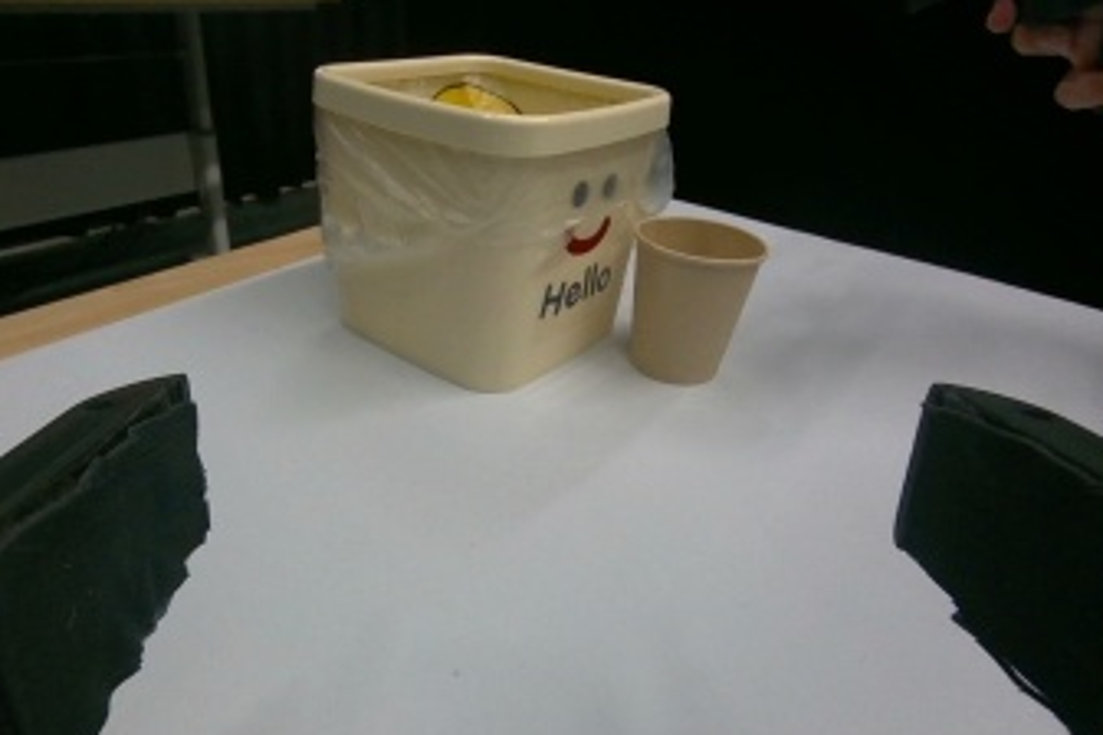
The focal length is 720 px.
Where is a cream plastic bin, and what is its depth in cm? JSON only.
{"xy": [494, 159], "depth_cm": 33.0}
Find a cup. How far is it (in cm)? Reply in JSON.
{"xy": [684, 316], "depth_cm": 39.4}
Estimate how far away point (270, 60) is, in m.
2.41
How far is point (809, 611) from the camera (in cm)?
27.7
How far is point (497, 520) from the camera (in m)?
0.31
